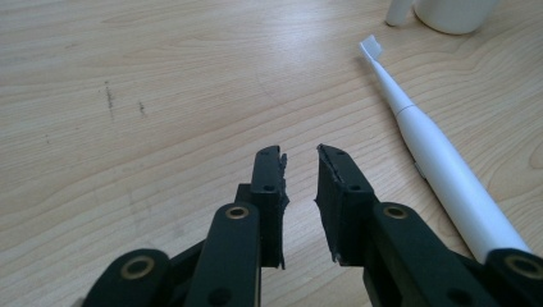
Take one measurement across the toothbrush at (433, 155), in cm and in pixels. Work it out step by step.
Physical span ≈ 2.6 cm
Edges: (418, 167), (451, 143)
Apparent span = √((451 − 418)² + (167 − 143)²) = 41 px
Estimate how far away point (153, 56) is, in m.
0.235
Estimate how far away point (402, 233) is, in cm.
6.4
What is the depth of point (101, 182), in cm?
17.3
